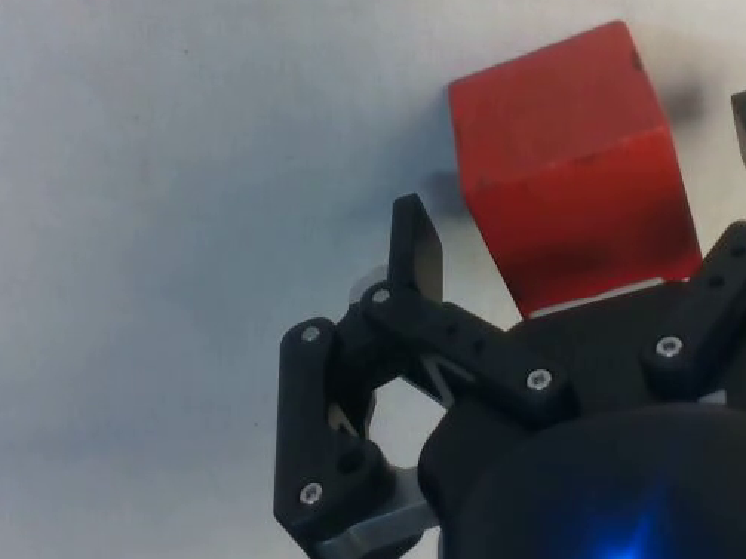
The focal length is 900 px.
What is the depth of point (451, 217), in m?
0.28
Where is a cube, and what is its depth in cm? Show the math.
Pixel: (570, 156)
Edge pixels: (469, 209), (672, 141)
Apparent size = √((672 − 469)² + (209 − 141)²) = 214 px
True size ≈ 4.8 cm
Depth = focal length × true size / apparent size = 900 × 4.8 / 214 = 20.2 cm
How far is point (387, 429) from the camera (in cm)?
34.3
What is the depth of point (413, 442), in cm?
35.0
